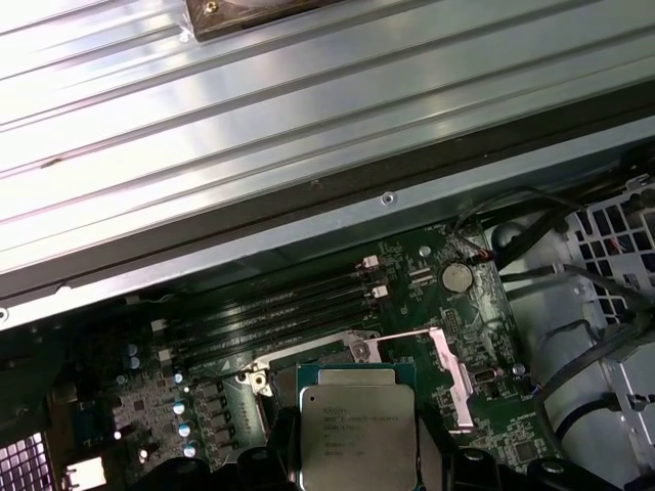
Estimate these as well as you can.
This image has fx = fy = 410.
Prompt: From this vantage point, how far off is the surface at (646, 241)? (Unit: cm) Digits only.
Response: 22.4

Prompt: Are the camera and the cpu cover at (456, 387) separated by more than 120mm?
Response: yes

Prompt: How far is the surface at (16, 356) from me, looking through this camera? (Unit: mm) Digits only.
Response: 206

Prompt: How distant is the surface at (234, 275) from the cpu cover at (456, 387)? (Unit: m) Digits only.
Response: 0.154

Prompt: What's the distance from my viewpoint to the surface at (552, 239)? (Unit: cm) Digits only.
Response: 29.6

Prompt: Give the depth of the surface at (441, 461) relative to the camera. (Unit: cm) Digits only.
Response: 11.1

